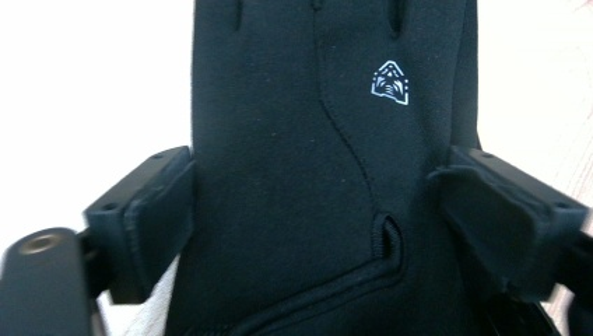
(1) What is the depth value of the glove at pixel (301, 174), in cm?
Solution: 10
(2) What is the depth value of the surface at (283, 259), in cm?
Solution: 9
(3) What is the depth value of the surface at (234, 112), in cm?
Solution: 10
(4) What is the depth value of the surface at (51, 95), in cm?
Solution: 11
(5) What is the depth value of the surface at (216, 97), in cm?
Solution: 10
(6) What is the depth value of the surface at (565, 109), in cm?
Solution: 12
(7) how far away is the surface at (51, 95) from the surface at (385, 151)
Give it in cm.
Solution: 12
